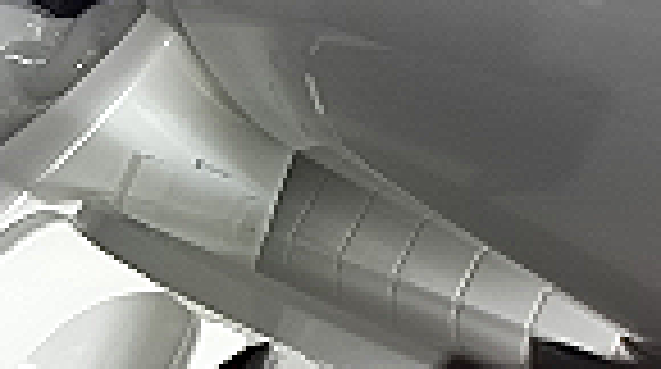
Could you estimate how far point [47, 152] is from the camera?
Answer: 28.5 cm
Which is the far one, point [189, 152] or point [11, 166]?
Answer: point [189, 152]
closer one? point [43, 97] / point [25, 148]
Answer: point [25, 148]
